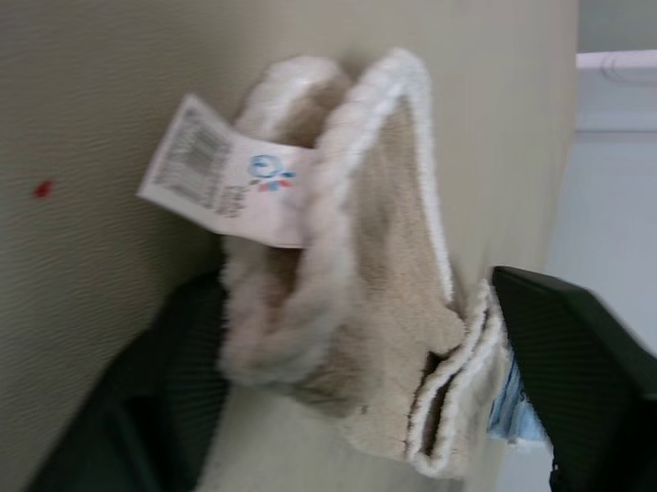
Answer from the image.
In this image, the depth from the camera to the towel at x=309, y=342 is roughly 7.0 centimeters.
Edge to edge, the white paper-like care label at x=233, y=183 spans 2.9 centimeters.
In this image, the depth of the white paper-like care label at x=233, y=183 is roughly 8.2 centimeters.
